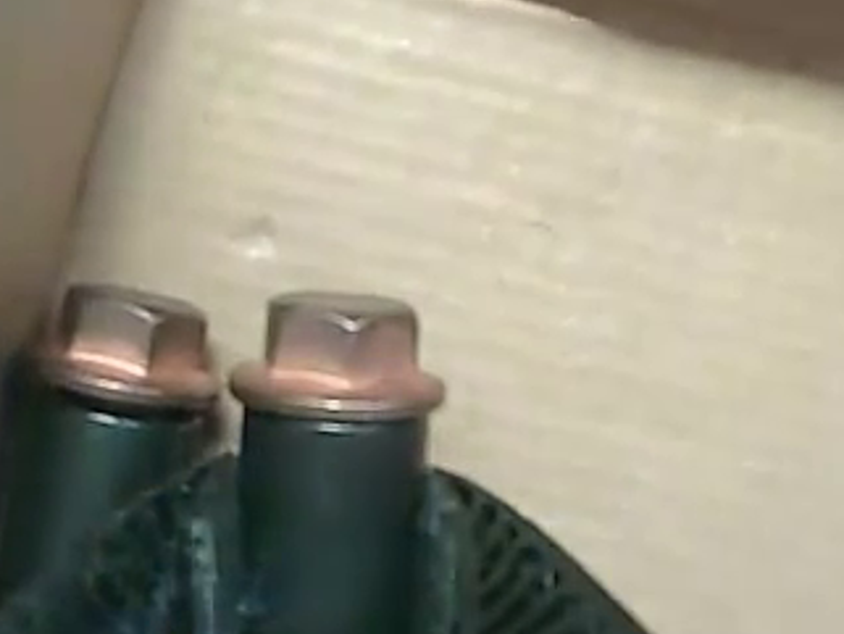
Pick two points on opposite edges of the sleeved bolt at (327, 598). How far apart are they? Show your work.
True size ≈ 1.8 cm
Endpoints: (239, 597), (418, 600)
Size in the image = √((418 − 239)² + (600 − 597)²) = 179 px
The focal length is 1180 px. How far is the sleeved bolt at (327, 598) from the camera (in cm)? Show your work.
Distance from the camera = focal length × true size ÷ size in the image = 1180 × 1.8 ÷ 179 = 11.9 cm
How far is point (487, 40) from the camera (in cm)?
14.2
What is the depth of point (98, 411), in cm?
12.1
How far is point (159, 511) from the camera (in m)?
0.112
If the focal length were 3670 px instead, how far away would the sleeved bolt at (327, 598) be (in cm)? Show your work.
Distance from the camera = focal length × true size ÷ size in the image = 3670 × 1.8 ÷ 179 = 36.9 cm
